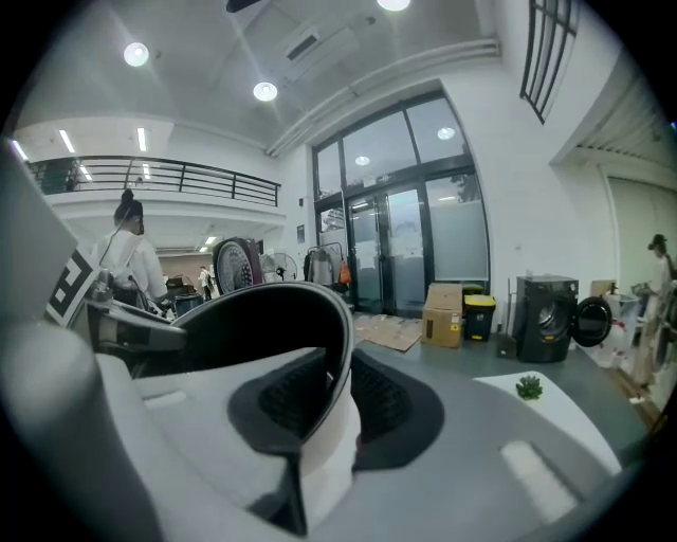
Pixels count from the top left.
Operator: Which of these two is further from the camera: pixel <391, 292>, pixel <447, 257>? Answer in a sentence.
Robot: The more distant is pixel <391, 292>.
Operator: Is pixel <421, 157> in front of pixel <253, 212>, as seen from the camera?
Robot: Yes
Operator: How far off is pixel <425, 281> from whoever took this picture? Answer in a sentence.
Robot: That's 8.3 feet.
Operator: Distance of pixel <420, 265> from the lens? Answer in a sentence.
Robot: I'd estimate 8.4 feet.
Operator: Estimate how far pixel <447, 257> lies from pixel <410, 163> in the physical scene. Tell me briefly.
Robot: Straight line: 5.9 feet.
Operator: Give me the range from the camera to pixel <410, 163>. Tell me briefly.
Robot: 7.9 feet or so.
